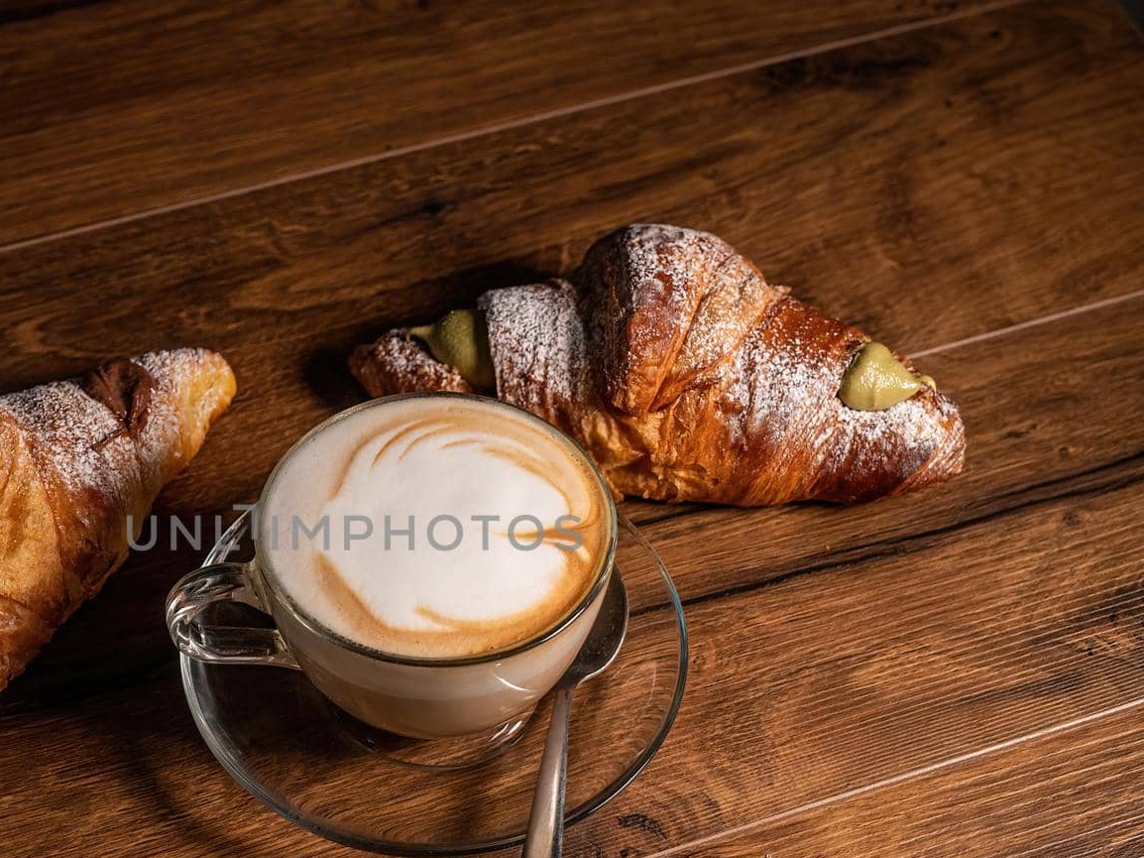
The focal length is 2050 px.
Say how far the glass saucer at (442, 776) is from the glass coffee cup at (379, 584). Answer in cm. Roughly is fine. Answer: 8 cm
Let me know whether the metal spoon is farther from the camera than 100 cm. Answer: No
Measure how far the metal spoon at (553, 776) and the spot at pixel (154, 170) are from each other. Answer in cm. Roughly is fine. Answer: 29 cm
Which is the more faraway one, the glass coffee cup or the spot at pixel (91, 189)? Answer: The spot at pixel (91, 189)
